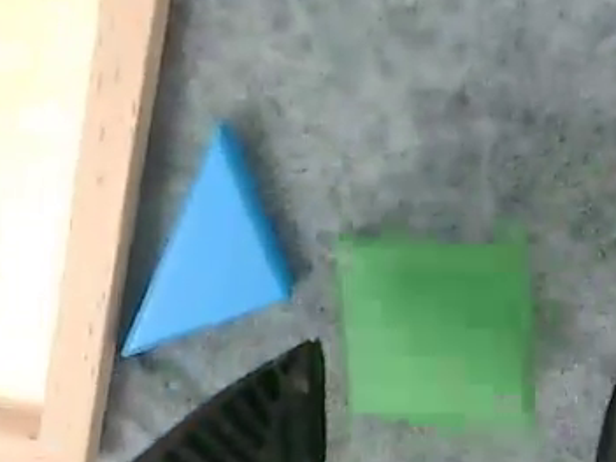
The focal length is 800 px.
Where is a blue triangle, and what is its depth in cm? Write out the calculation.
Location: (223, 266)
Opposite edges: (170, 238), (290, 289)
Span in pixels = √((290 - 170)² + (289 - 238)²) = 130 px
Real span ≈ 2.3 cm
Distance from the camera = focal length · real span / span in pixels = 800 · 2.3 / 130 = 14.2 cm
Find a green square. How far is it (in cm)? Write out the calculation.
Location: (437, 313)
Opposite edges: (344, 332), (530, 332)
Span in pixels = 530 - 344 = 186 px
Real span ≈ 3.4 cm
Distance from the camera = focal length · real span / span in pixels = 800 · 3.4 / 186 = 14.6 cm
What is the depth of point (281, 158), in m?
0.147
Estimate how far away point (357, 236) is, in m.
0.150
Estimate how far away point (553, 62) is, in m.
0.142
